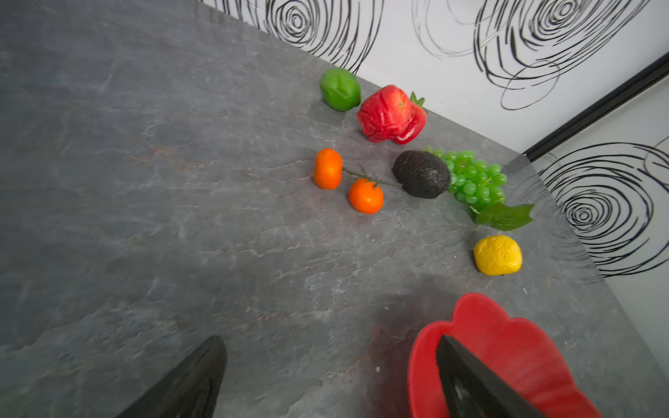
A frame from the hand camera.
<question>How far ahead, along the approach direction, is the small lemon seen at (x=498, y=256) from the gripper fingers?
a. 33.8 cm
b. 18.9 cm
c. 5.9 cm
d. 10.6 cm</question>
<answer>b. 18.9 cm</answer>
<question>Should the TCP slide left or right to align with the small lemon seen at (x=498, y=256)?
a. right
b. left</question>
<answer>a. right</answer>
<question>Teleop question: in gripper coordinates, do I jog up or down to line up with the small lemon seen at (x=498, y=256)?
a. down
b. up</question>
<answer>a. down</answer>
